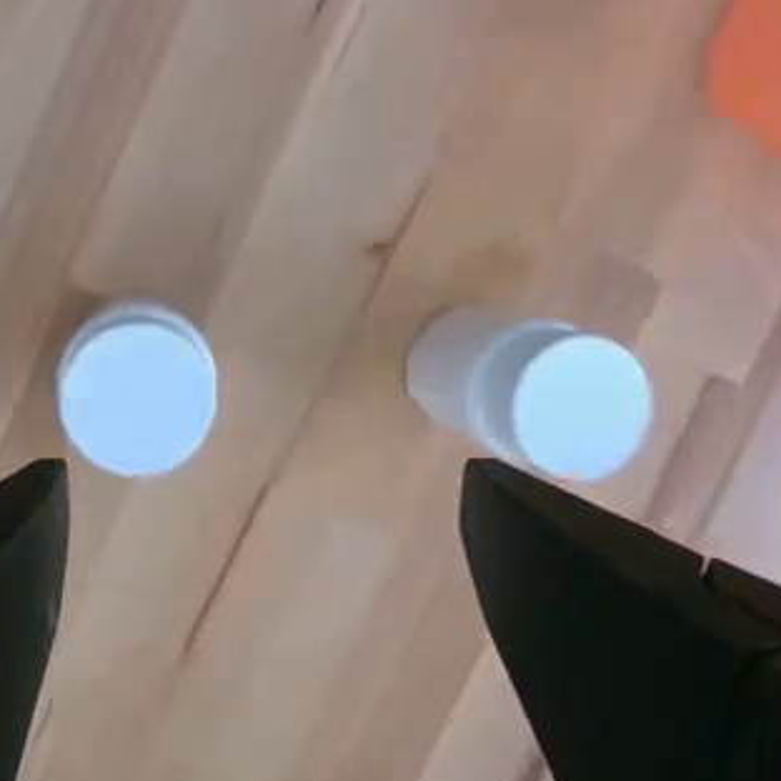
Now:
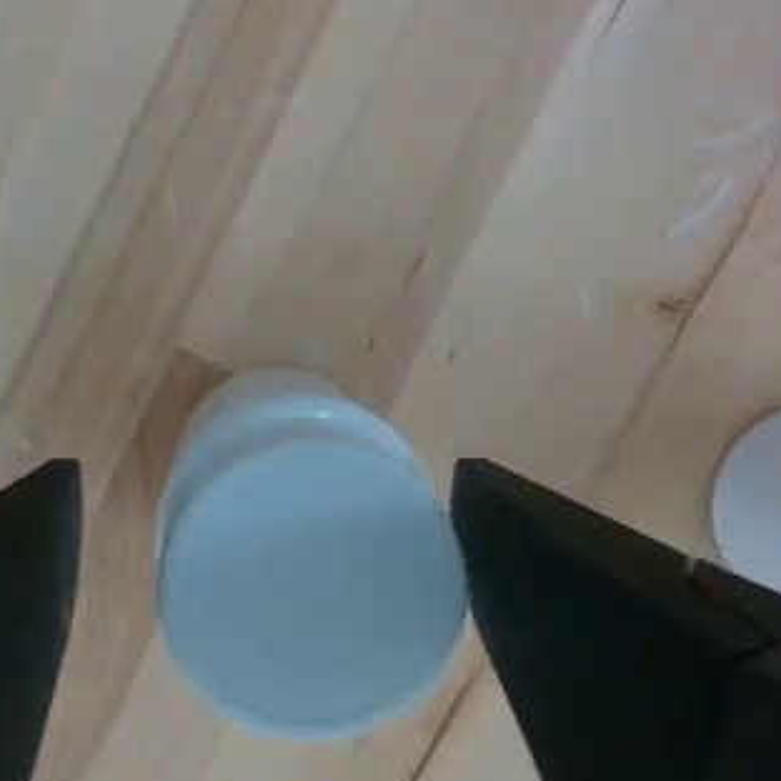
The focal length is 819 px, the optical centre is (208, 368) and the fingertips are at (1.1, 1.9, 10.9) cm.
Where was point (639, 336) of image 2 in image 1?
[360, 268]
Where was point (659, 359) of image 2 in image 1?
[373, 282]
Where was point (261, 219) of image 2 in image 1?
[120, 196]
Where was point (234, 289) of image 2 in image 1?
[105, 243]
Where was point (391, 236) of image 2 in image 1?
[203, 207]
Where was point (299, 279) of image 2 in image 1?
[146, 236]
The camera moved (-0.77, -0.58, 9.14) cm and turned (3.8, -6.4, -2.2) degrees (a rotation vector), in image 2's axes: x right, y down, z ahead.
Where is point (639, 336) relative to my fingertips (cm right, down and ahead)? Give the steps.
Match in image 1: (360, 268)
Lens distortion: small
Corrected for the turn = (360, 268) rotated by (-3.8, 6.4, 2.2) degrees = (459, 329)
Parallax in x = 459 - 639 = -180 px
Pixels from centre = 459 - 208 = 251 px
Depth = (focal length · move right - pixels from centre · move ahead) / parallax = (819 · (-0.77) - 251 · 9.14) / (-180) = (-630.63 - 2294.14) / (-180) = -2924.77 / (-180) = 16.2 cm
Right of the camera = (x - centre x) · depth / focal length = (639 - 208) · 16.2 / 819 = 8.5 cm
Down from the camera = (y - centre y) · depth / focal length = (336 - 368) · 16.2 / 819 = -0.6 cm
Offset = (right, down, depth) - fingertips = (8.5, -0.6, 16.2) - (1.1, 1.9, 10.9) = (7.4, -2.5, 5.3) cm
Between the fingers? no
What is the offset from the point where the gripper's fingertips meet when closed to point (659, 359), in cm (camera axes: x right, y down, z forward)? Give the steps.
Match in image 1: (373, 282)
Lens distortion: small
Corrected for the turn = (373, 282) rotated by (-3.8, 6.4, 2.2) degrees = (472, 343)
Parallax in x = 472 - 659 = -187 px
Pixels from centre = 472 - 208 = 264 px
Depth = (focal length · move right - pixels from centre · move ahead) / parallax = (819 · (-0.77) - 264 · 9.14) / (-187) = (-630.63 - 2412.96) / (-187) = -3043.59 / (-187) = 16.3 cm
Right of the camera = (x - centre x) · depth / focal length = (659 - 208) · 16.3 / 819 = 9.0 cm
Down from the camera = (y - centre y) · depth / focal length = (359 - 368) · 16.3 / 819 = -0.2 cm
Offset = (right, down, depth) - fingertips = (9.0, -0.2, 16.3) - (1.1, 1.9, 10.9) = (7.9, -2.1, 5.4) cm
Between the fingers? no
